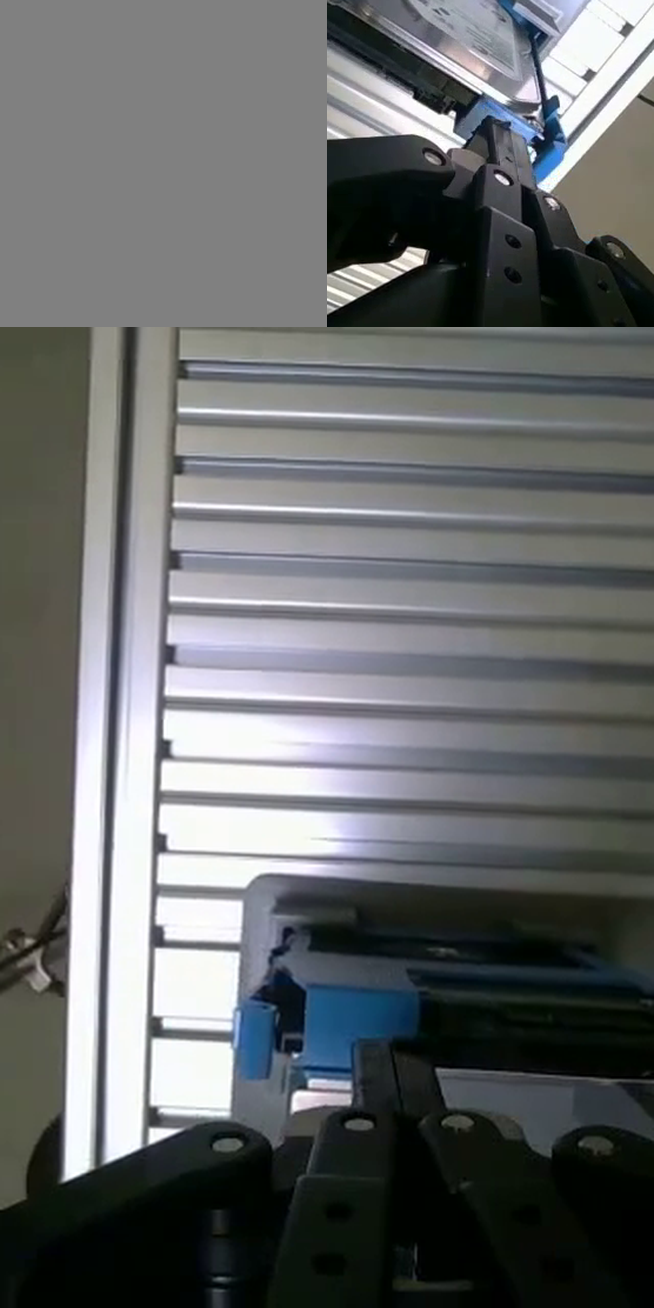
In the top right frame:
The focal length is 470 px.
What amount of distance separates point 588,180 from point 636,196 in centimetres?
16.1

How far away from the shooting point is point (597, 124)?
1.163 feet

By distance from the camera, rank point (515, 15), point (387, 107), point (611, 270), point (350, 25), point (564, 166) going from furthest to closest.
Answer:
point (564, 166), point (387, 107), point (515, 15), point (350, 25), point (611, 270)

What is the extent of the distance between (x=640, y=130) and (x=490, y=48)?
43.73 inches

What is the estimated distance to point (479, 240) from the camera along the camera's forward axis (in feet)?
0.30

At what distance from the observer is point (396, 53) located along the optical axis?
0.541 feet

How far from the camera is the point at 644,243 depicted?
1.47 m

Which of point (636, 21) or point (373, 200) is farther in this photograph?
point (636, 21)

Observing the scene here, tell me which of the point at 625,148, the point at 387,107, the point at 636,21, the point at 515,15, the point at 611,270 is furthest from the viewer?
the point at 625,148

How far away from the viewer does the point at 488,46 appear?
0.667 ft

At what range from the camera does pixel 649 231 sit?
1.44 metres

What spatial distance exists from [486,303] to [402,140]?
2.03 inches

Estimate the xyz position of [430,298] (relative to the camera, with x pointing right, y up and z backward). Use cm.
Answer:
(-1.1, -2.4, -8.2)

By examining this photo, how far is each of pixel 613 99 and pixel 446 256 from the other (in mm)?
262

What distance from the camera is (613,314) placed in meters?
0.09

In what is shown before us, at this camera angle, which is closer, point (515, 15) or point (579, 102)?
point (515, 15)

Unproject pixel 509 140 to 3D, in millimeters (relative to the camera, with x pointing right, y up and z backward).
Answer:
(6, 8, -155)

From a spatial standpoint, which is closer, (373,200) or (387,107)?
(373,200)

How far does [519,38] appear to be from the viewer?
251 mm

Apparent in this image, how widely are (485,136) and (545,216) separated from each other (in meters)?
0.05

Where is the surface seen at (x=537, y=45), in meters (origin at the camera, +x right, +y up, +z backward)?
(0.029, 0.072, -0.285)

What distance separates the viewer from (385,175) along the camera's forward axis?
98 millimetres
